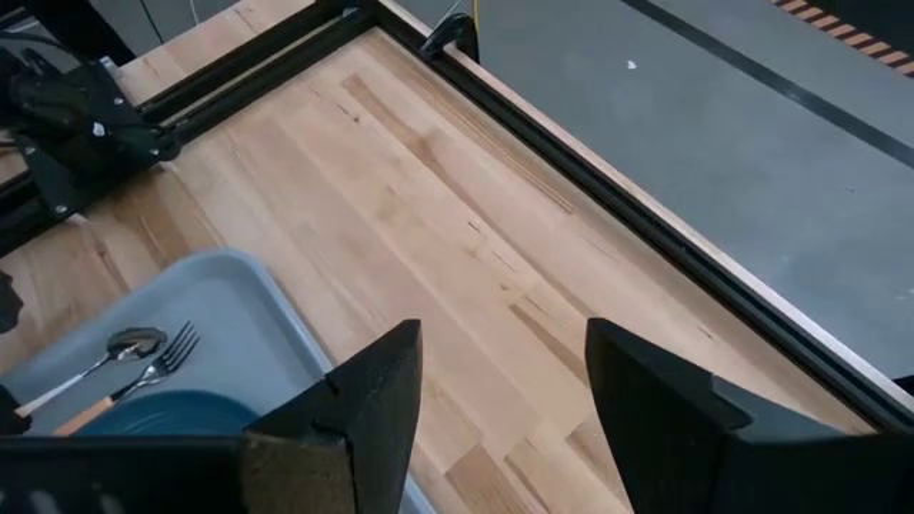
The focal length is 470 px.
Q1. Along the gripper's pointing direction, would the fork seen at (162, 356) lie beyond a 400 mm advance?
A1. No

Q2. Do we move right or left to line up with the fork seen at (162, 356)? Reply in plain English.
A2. For alignment with the fork seen at (162, 356), the direction of travel is left.

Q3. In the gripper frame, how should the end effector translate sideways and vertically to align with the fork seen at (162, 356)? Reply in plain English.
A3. The in-plane displacement from the gripper axis to the fork seen at (162, 356) amounts to 292 mm left and 178 mm down.

